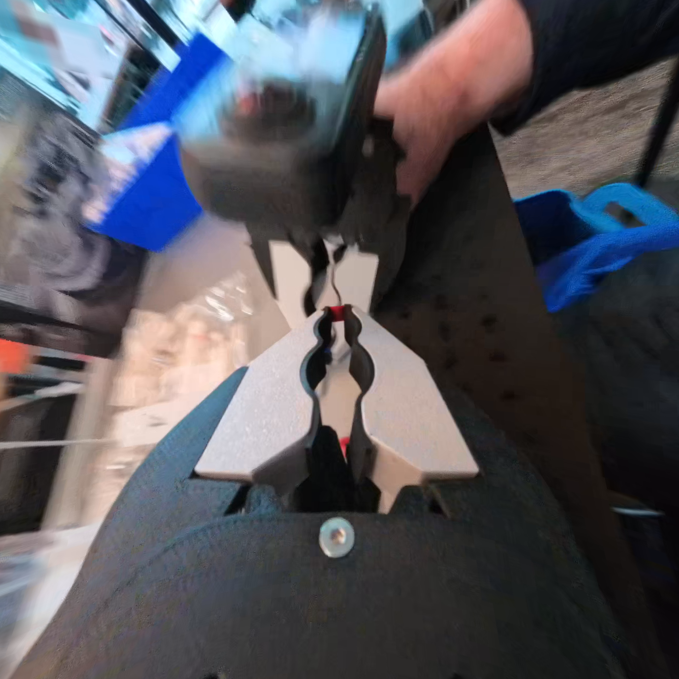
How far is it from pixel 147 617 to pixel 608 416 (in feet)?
1.098

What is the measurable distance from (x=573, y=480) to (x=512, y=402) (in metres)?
0.039

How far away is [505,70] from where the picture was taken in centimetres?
16.5

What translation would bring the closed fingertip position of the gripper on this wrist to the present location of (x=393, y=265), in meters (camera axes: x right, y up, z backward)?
(0.031, 0.027, -0.014)

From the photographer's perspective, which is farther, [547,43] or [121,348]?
[121,348]

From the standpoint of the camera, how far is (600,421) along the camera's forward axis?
25.3 cm

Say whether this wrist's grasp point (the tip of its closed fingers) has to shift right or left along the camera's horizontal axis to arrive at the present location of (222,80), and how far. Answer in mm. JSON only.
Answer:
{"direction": "left", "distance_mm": 29}

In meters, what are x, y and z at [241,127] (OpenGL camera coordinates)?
(-0.021, 0.046, -0.062)

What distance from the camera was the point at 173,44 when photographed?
3.528ft

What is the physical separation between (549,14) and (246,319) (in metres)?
0.319

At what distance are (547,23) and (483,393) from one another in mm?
202

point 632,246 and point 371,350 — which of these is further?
point 632,246

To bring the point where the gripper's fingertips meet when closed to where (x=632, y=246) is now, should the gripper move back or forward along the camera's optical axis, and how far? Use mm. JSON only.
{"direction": "forward", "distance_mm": 331}

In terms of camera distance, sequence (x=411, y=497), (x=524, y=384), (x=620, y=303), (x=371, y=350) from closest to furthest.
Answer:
(x=411, y=497) < (x=371, y=350) < (x=524, y=384) < (x=620, y=303)

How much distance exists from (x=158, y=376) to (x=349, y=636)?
38.9 cm

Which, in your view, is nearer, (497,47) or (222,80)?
(222,80)

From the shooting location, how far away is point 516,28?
0.511 feet

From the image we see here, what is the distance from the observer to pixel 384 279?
0.171 metres

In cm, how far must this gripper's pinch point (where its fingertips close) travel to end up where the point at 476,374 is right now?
8.4

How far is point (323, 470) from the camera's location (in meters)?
0.177

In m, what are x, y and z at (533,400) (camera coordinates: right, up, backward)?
(0.096, -0.030, -0.141)

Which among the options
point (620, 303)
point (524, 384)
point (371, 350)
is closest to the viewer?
point (371, 350)

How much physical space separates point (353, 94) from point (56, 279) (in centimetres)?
59.4

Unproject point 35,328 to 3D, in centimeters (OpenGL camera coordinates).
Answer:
(-47.1, 1.7, -44.1)

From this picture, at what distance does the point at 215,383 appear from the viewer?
320 mm

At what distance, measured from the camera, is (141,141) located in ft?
1.506

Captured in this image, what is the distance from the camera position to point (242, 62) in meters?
0.072
